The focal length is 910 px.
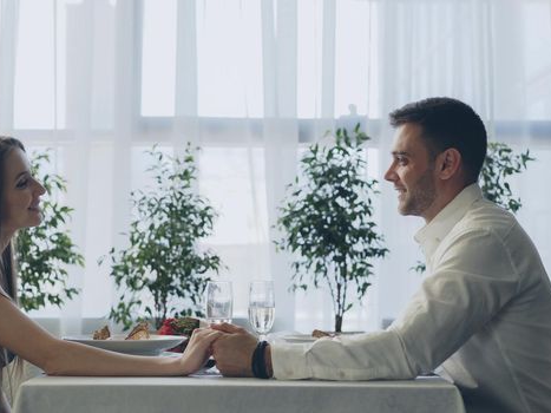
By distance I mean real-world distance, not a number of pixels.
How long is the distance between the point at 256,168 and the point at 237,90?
0.39m

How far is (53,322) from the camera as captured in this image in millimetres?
4284

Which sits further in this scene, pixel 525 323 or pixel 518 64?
pixel 518 64

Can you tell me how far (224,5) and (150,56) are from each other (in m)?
0.44

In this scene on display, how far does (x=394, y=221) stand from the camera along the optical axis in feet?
14.5

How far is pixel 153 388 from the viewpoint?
4.57 feet

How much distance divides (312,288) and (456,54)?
135 centimetres

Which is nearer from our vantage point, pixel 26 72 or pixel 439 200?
pixel 439 200

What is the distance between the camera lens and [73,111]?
438cm

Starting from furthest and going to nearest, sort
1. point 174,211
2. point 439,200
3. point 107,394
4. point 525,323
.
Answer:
1. point 174,211
2. point 439,200
3. point 525,323
4. point 107,394

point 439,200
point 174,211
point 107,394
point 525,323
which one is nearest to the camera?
point 107,394

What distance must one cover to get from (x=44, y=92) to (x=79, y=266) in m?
0.86

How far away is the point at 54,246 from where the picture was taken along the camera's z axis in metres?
4.20

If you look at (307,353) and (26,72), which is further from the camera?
(26,72)

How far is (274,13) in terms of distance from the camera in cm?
446

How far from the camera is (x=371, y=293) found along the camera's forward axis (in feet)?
14.5

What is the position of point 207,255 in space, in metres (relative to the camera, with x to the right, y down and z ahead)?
(-0.30, 0.22, 4.01)

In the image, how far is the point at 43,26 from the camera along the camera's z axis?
4402 millimetres

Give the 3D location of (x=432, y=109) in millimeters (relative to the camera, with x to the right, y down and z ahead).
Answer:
(369, -229, 2152)

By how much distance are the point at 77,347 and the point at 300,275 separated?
2.70m

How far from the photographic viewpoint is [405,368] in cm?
154

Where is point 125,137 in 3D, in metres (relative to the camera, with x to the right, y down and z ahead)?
(-0.72, -0.33, 4.37)

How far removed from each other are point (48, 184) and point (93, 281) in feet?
1.82
